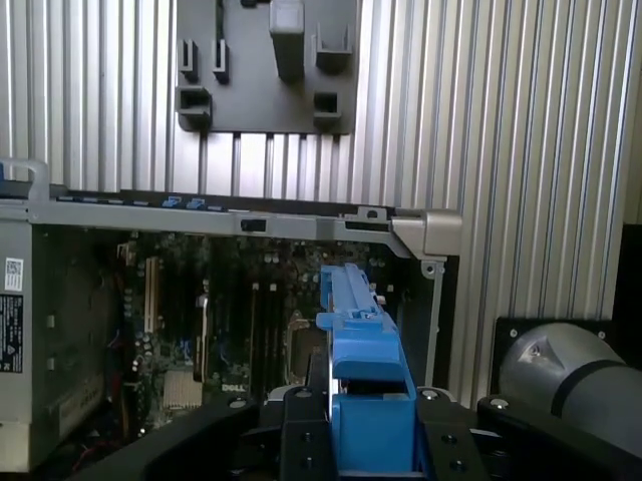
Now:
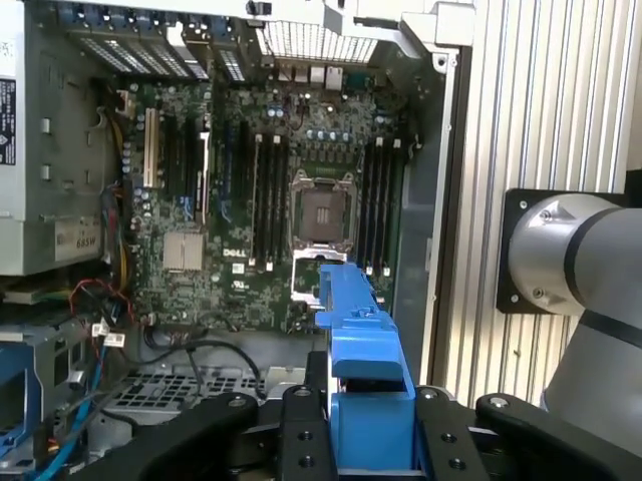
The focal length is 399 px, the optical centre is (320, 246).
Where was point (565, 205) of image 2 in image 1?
[554, 346]
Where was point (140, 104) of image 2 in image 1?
[141, 250]
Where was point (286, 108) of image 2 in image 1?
[282, 252]
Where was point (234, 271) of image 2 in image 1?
hidden
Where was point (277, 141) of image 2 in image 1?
[273, 289]
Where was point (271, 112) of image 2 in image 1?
[267, 258]
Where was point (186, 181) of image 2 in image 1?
[185, 323]
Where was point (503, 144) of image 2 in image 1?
[494, 275]
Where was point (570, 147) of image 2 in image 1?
[560, 275]
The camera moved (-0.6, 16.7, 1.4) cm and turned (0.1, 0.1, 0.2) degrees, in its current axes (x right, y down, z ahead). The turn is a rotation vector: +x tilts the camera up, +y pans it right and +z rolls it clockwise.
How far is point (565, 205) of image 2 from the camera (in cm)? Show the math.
Same point in image 1: (554, 346)
Lens distortion: small
With the camera's turn undone = (554, 346) rotated by (-0.1, -0.1, -0.2) degrees = (554, 346)
Shift in y = 346 - 205 = 141 px
Pixels from centre = 346 - 246 = 100 px
Depth = (focal length × move down - pixels from centre × move ahead) / shift = (399 × 16.7 - 100 × 1.4) / 141 = (6663.3 - 140) / 141 = 6523.3 / 141 = 46.3 cm
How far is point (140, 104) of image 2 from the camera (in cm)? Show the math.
Same point in image 1: (141, 250)
Lens distortion: small
With the camera's turn undone = (141, 250) rotated by (-0.1, -0.1, -0.2) degrees = (140, 251)
Shift in y = 251 - 104 = 147 px
Pixels from centre = 251 - 246 = 5 px
Depth = (focal length × move down - pixels from centre × move ahead) / shift = (399 × 16.7 - 5 × 1.4) / 147 = (6663.3 - 7) / 147 = 6656.3 / 147 = 45.3 cm
